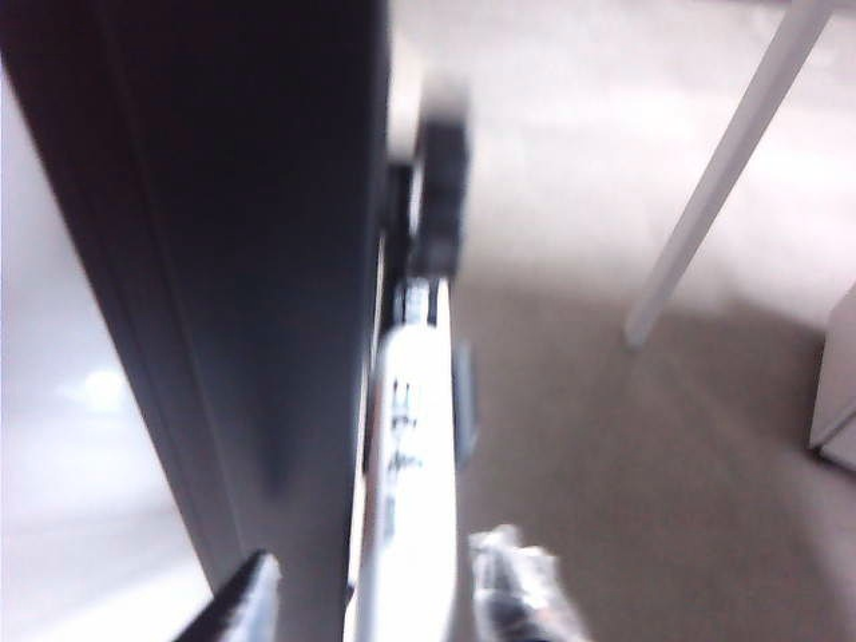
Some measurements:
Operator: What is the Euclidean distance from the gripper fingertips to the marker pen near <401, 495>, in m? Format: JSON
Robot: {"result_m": 0.010}
